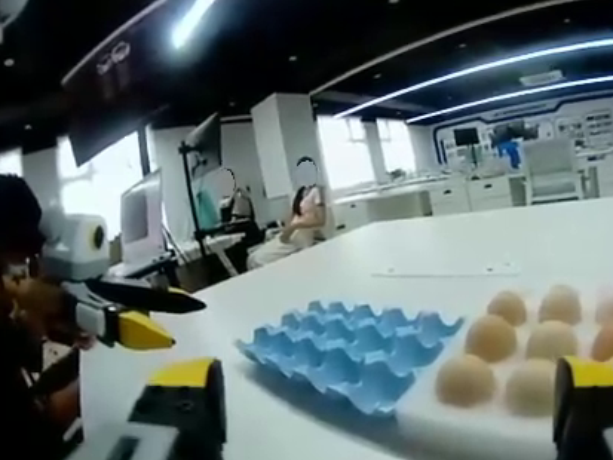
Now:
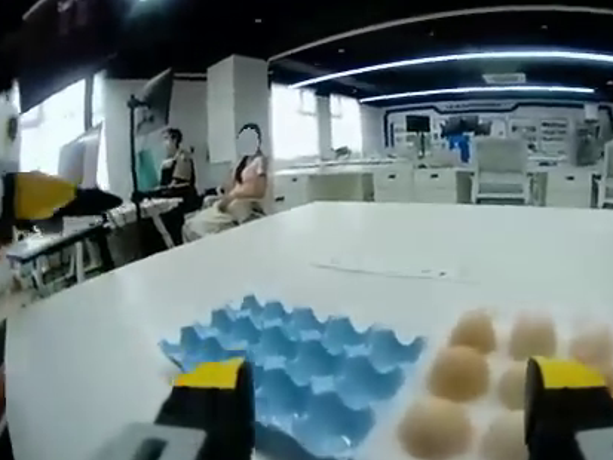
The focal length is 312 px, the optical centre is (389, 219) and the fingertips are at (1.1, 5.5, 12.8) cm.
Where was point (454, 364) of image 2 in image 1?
[485, 328]
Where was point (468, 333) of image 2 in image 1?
[499, 306]
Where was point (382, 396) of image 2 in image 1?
[424, 364]
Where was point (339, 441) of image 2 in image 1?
[385, 400]
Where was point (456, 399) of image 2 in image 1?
[486, 360]
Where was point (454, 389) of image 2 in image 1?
[484, 350]
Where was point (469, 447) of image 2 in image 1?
[496, 394]
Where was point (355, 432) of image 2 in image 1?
[399, 391]
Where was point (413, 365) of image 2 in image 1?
[451, 338]
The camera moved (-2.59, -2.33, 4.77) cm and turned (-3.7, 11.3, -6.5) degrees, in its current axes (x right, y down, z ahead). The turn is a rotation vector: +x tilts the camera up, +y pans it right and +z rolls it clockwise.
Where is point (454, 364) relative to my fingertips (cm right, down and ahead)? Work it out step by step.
In image 1: (485, 328)
Lens distortion: too large to triangulate
Depth ≈ 19.7 cm
Right of the camera ≈ 4.5 cm
Down from the camera ≈ 10.1 cm
From the fingertips = (right, down, depth) − fingertips = (4.5, 10.1, 19.7) − (1.1, 5.5, 12.8) = (3.4, 4.6, 6.9) cm
Between the fingers? no
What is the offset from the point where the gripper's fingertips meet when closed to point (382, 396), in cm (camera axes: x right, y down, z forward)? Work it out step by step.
In image 1: (424, 364)
Lens distortion: too large to triangulate
Depth ≈ 20.0 cm
Right of the camera ≈ -0.6 cm
Down from the camera ≈ 12.9 cm
From the fingertips = (right, down, depth) − fingertips = (-0.6, 12.9, 20.0) − (1.1, 5.5, 12.8) = (-1.7, 7.4, 7.2) cm
Between the fingers? no
